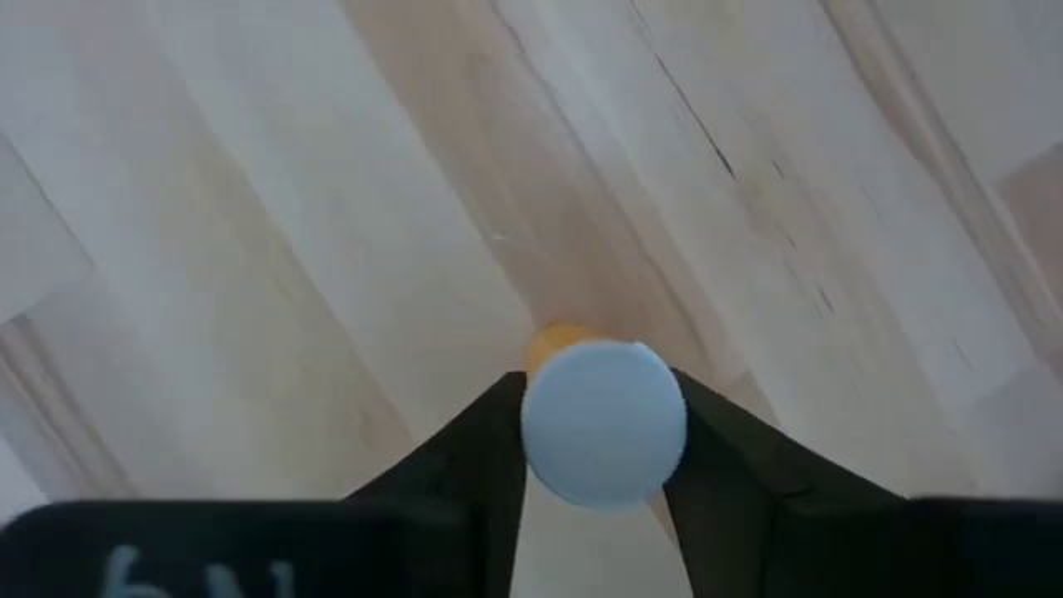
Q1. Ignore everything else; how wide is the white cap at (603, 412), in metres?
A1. 0.024 m

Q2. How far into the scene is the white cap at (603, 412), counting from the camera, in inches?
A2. 3.1 in

